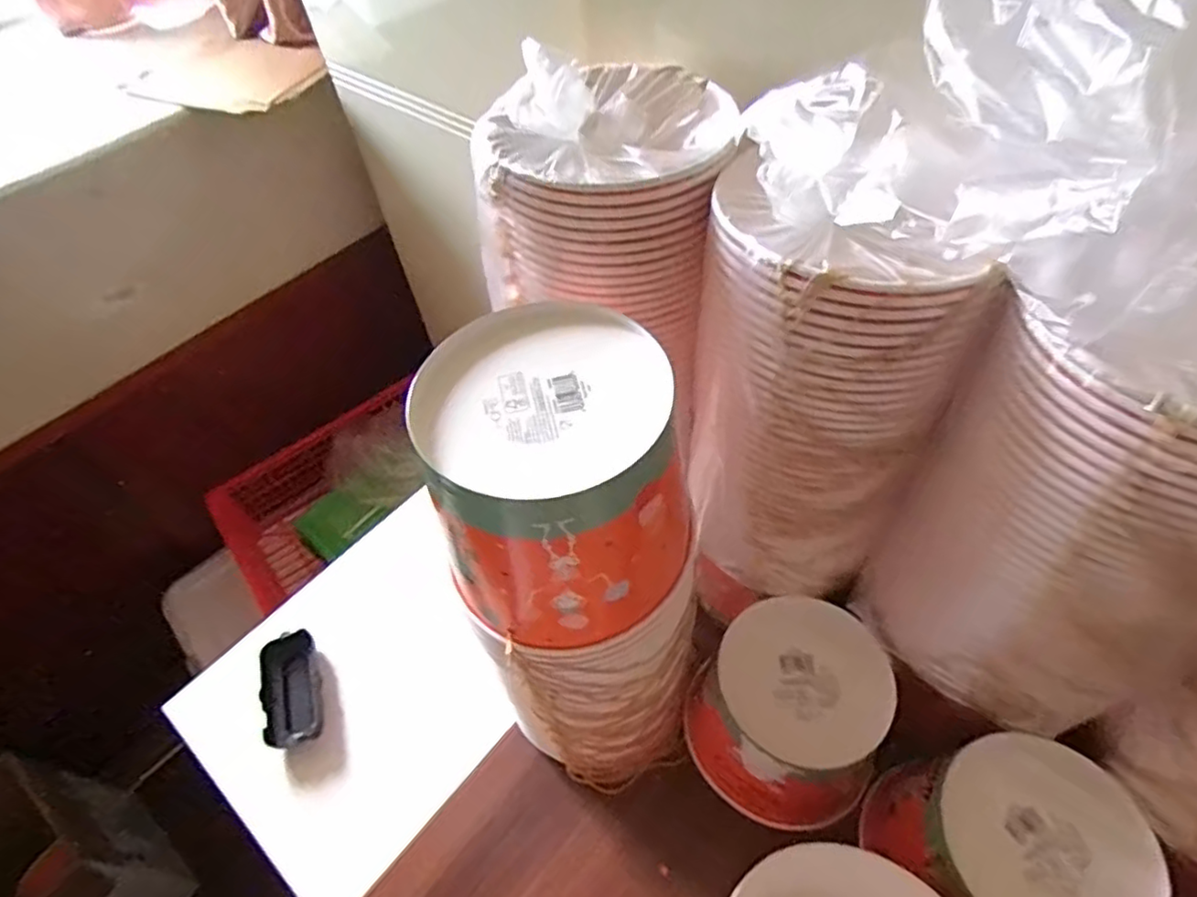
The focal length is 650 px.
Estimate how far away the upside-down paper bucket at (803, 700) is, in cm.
52.8
